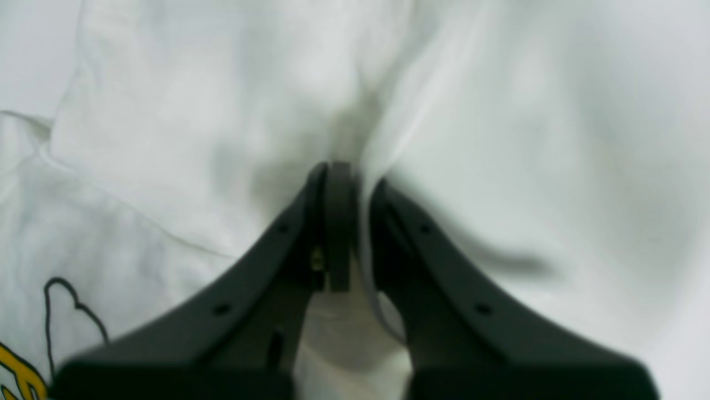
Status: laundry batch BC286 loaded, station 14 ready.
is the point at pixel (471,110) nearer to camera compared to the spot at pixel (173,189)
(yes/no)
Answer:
yes
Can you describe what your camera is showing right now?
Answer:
My black gripper fingers reach in from the bottom of the view and are up against pale, whitish fabric, with a fold of it running down between them. The fabric fills most of the view, and a printed design with black outlines and some yellow shows at the lower left.
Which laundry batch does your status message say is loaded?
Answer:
BC286
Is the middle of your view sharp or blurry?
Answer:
Fairly blurry
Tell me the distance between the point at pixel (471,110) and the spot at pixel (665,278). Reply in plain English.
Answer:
It comes to 9.3 cm.
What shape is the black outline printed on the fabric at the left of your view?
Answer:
A curved line with a rounded top
